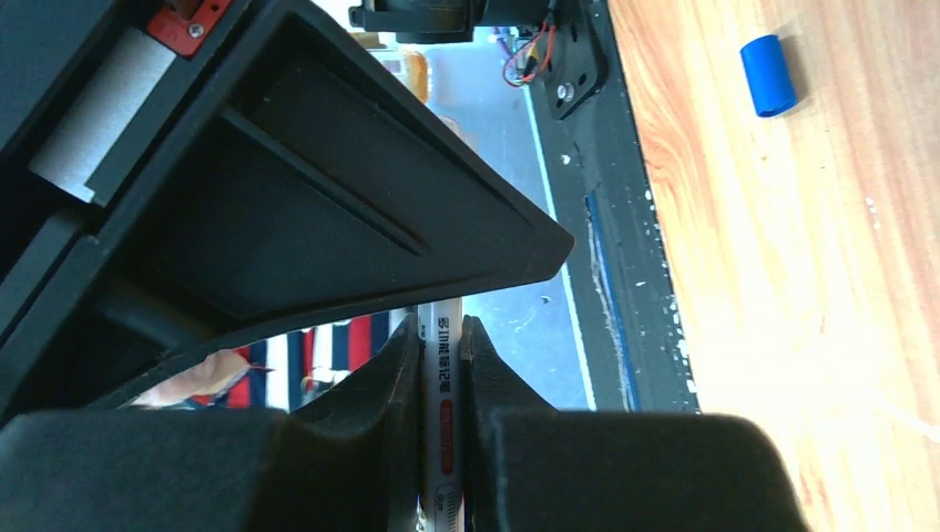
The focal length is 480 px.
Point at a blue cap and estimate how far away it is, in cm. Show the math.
Pixel: (762, 52)
Endpoints: (757, 39), (779, 113)
Span in pixels = √((779 − 757)² + (113 − 39)²) = 77 px
Real span ≈ 3.3 cm
Distance = focal length × real span ÷ span in pixels = 480 × 3.3 ÷ 77 = 20.6 cm
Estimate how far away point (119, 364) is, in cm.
8.8
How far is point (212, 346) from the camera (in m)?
0.086
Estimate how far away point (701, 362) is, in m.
0.277
